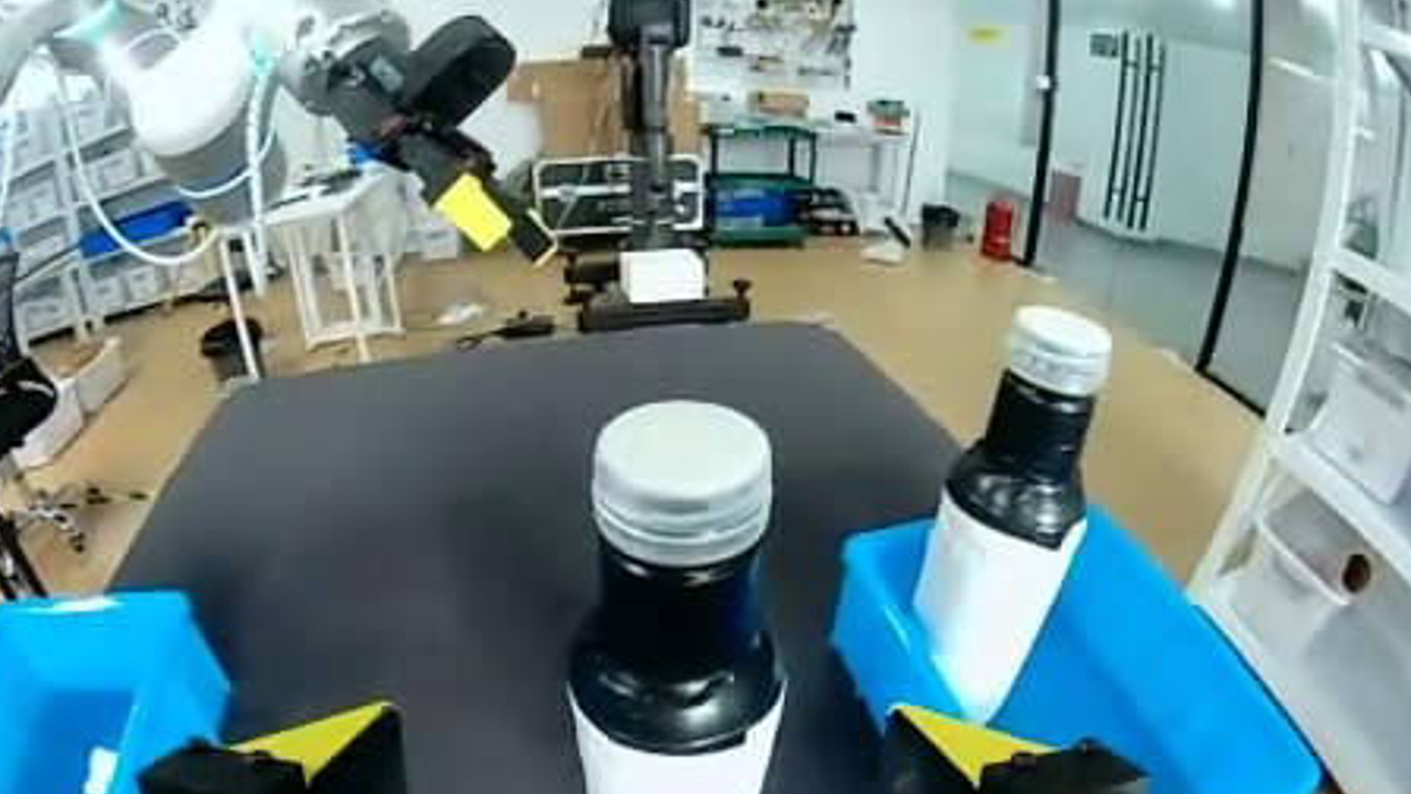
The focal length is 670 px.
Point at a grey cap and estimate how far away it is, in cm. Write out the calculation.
Location: (685, 471)
Opposite edges: (593, 483), (770, 483)
Size in the image = 770 - 593 = 177 px
Physical size ~ 3.7 cm
Distance = focal length * physical size / size in the image = 670 * 3.7 / 177 = 14.0 cm
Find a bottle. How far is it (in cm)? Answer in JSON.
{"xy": [1012, 505], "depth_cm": 22.9}
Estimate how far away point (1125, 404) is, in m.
2.227
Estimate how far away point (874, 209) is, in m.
4.165
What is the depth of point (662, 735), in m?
0.162
